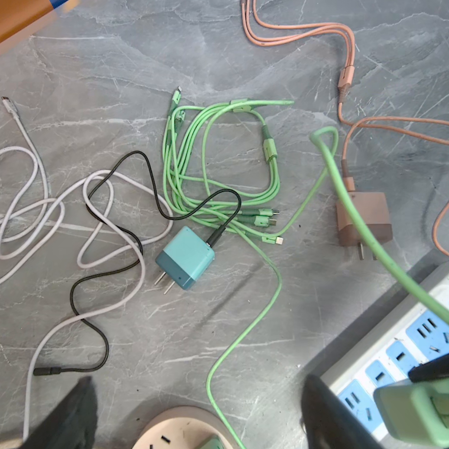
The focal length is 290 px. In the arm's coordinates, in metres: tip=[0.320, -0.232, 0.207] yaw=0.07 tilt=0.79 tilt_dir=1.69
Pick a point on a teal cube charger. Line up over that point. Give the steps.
Teal cube charger: at (186, 256)
Where the gripper would land: (208, 351)
Error right in the image ≈ -0.018 m
Error up in the image ≈ 0.080 m
Image right, in the arm's axes = (cos(yaw), sin(yaw)) = (cos(0.07), sin(0.07)) = (0.998, 0.070)
Image up, in the arm's axes = (-sin(yaw), cos(yaw)) = (-0.070, 0.998)
Move = error right × image right + error up × image up = -0.018 × (0.998, 0.070) + 0.080 × (-0.070, 0.998) = (-0.024, 0.079) m
New position = tip + move = (0.320, -0.232) + (-0.024, 0.079) = (0.296, -0.153) m
Distance to move = √((-0.024)² + 0.079²) = 0.083 m
Already lined up (within 0.02 m)? 0.083 ≥ 0.02, so no
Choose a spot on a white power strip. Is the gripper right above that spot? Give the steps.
White power strip: at (411, 337)
Where the gripper would land: (208, 351)
Error right in the image ≈ 0.172 m
Error up in the image ≈ 0.011 m
Image right, in the arm's axes = (cos(yaw), sin(yaw)) = (cos(0.07), sin(0.07)) = (0.998, 0.070)
Image up, in the arm's axes = (-sin(yaw), cos(yaw)) = (-0.070, 0.998)
Move = error right × image right + error up × image up = 0.172 × (0.998, 0.070) + 0.011 × (-0.070, 0.998) = (0.171, 0.023) m
New position = tip + move = (0.320, -0.232) + (0.171, 0.023) = (0.491, -0.209) m
Distance to move = √(0.171² + 0.023²) = 0.173 m
Lined up (within 0.02 m)? 0.173 ≥ 0.02, so no
